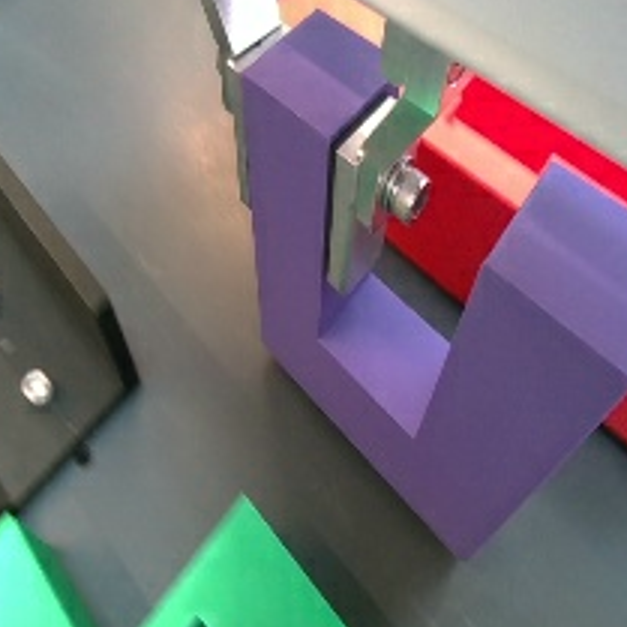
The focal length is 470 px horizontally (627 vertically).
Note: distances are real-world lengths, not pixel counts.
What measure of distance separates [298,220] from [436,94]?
0.165 feet

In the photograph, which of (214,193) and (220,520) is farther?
(214,193)

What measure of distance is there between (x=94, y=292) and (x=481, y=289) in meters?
0.121

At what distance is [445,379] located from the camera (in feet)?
0.422

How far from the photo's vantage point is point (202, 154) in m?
0.254

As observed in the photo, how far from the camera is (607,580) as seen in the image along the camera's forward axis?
0.575 feet

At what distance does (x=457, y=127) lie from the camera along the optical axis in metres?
0.192

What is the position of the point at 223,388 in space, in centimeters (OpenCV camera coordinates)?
(-3.8, 2.4, 19.6)

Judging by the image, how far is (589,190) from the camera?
0.358 feet

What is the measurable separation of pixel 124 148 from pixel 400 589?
0.702 ft

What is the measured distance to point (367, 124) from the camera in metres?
0.120

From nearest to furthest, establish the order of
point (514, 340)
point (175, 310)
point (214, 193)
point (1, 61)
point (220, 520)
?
point (514, 340)
point (220, 520)
point (175, 310)
point (214, 193)
point (1, 61)

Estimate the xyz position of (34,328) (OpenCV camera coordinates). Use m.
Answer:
(-0.121, 0.005, 0.194)

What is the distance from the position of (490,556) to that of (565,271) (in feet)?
0.351

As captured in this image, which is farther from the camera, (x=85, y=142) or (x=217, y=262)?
(x=85, y=142)

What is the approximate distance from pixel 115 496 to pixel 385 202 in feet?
0.430

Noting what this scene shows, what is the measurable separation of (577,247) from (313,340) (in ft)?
0.301

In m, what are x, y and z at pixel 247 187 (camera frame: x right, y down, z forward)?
(-0.022, -0.032, 0.156)

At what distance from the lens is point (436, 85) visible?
10.3 centimetres

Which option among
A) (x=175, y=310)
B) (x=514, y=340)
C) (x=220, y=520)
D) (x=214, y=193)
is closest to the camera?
(x=514, y=340)

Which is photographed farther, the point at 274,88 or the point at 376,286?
the point at 376,286

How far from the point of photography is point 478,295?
10.6cm

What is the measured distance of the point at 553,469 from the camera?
11.7 centimetres
